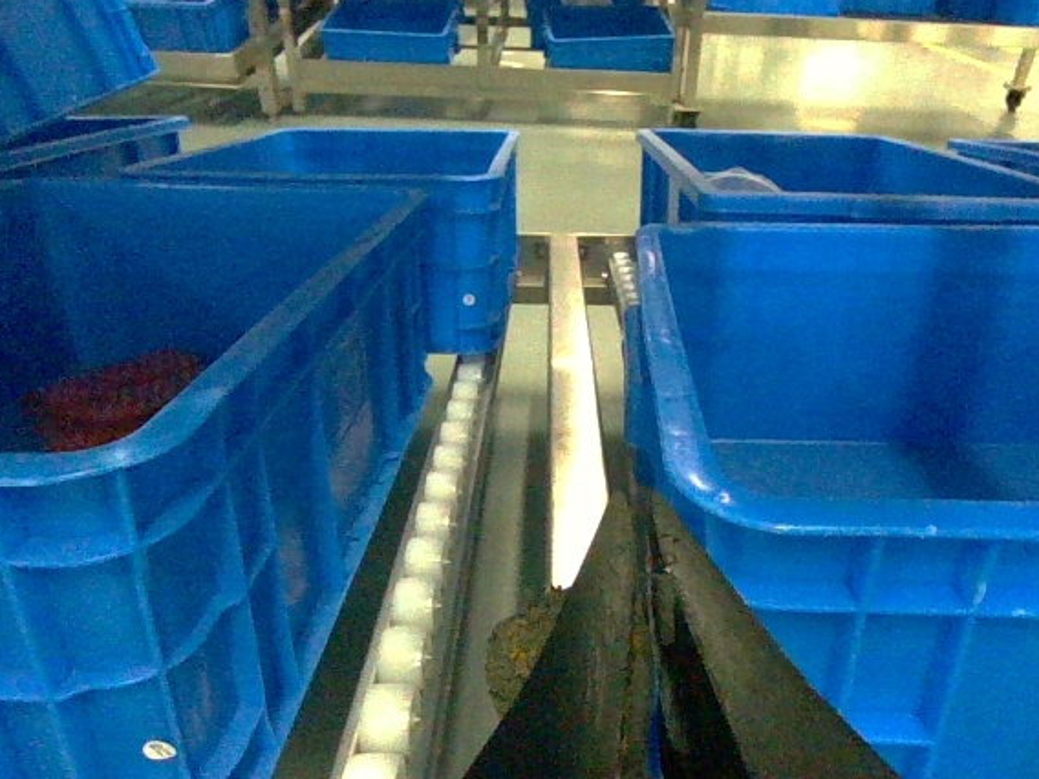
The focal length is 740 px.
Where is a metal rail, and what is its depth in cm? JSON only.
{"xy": [575, 432], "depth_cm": 54.3}
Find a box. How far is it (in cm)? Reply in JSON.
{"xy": [888, 580], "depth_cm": 19.0}
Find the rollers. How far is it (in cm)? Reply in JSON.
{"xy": [432, 525], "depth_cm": 46.0}
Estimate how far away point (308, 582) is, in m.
0.343
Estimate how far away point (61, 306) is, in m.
0.613
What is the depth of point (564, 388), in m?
0.613
